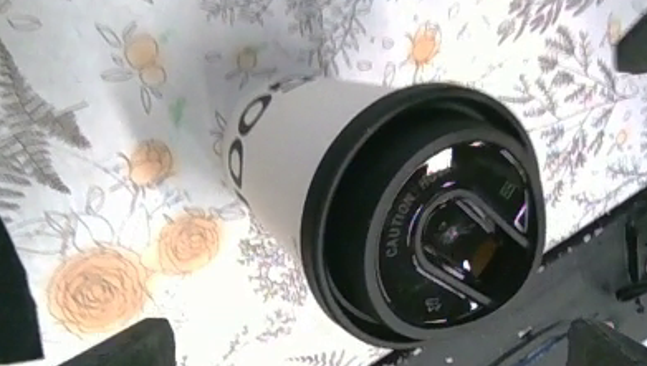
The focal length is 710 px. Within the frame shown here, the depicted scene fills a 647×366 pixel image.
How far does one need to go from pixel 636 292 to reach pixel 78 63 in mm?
387

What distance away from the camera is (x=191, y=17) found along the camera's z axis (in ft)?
0.94

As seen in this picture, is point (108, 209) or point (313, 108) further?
point (108, 209)

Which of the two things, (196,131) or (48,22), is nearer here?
(48,22)

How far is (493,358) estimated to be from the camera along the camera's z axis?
432mm

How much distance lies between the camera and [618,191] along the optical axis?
1.467ft

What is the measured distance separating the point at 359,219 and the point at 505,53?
201 millimetres

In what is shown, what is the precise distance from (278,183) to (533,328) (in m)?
0.27

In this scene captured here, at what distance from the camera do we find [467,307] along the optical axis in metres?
0.23

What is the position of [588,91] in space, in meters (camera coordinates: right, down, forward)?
(0.154, -0.053, 0.407)

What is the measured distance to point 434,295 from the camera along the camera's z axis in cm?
22.2

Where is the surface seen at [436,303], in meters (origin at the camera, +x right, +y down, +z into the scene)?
(0.036, 0.039, 0.224)

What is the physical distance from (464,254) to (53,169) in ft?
0.52

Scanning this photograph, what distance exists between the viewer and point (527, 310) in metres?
0.43

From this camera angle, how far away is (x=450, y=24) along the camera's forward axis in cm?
34.8

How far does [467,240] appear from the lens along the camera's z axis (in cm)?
22.5

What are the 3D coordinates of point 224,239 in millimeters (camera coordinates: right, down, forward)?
(-44, 25, 321)

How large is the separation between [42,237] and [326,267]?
0.13 m

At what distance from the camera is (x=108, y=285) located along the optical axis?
0.987 feet

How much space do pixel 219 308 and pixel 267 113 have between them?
0.11m

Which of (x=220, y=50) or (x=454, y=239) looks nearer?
(x=454, y=239)

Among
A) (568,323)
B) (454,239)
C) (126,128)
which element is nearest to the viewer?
(454,239)

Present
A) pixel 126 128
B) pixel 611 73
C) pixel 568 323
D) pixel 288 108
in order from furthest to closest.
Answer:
pixel 568 323 > pixel 611 73 > pixel 126 128 > pixel 288 108
